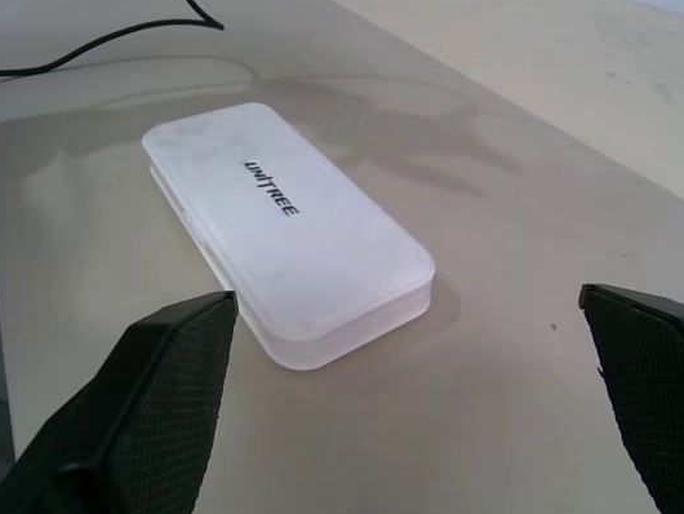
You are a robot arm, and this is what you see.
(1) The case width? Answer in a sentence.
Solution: To grasp the case, the gripper must open about 9.1 centimetres.
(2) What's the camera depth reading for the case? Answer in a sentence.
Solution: The depth of the case is 25.4 centimetres.
